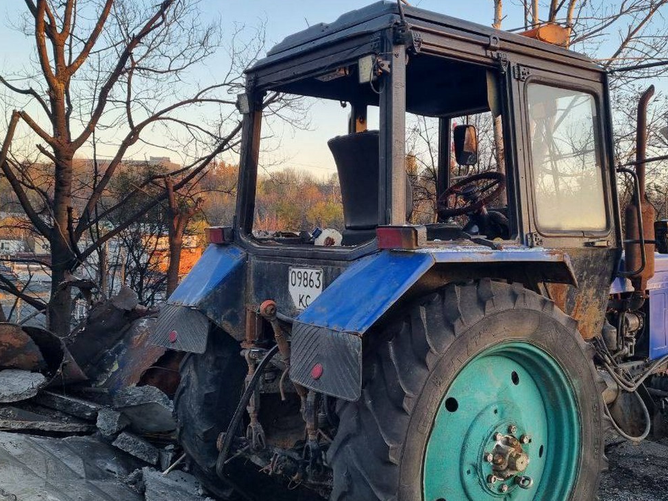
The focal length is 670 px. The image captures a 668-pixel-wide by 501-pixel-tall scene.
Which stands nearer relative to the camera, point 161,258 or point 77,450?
point 77,450

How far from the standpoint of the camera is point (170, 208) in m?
9.90

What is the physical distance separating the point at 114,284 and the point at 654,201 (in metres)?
12.0

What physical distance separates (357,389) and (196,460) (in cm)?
164

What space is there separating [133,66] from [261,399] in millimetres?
7557

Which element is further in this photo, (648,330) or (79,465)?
(648,330)

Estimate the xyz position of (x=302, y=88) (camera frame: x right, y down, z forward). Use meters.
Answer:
(-0.19, -0.97, 4.03)

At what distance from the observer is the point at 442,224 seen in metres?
3.73

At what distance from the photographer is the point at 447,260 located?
9.03 ft

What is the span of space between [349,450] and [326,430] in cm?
51

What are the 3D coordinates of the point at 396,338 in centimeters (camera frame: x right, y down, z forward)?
(26, 36, 273)

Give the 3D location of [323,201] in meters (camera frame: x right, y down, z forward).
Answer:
(-0.09, -0.44, 5.91)

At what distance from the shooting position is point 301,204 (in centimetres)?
1046

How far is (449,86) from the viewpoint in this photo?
160 inches

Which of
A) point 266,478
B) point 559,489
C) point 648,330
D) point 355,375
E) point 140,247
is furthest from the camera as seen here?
point 140,247

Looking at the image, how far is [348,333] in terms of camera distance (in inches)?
99.0

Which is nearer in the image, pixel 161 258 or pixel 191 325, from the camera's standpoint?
pixel 191 325

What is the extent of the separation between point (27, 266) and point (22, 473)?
7272mm

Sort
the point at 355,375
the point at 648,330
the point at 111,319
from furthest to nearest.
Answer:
the point at 111,319 > the point at 648,330 > the point at 355,375

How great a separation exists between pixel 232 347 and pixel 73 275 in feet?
15.5

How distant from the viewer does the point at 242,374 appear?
12.6ft

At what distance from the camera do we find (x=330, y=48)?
127 inches

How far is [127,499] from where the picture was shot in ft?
12.0
